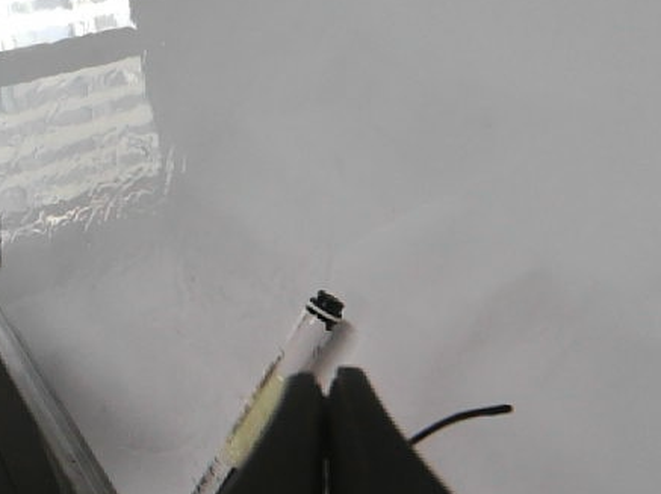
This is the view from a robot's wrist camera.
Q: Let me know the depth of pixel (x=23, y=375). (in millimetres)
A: 472 mm
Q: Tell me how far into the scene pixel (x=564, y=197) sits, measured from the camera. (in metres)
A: 0.284 m
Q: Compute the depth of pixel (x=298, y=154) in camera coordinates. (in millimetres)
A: 390 mm
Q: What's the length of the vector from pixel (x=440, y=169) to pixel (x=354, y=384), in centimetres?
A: 23.0 cm
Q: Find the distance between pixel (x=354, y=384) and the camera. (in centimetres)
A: 10.7 cm
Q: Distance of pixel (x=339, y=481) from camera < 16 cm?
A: Yes
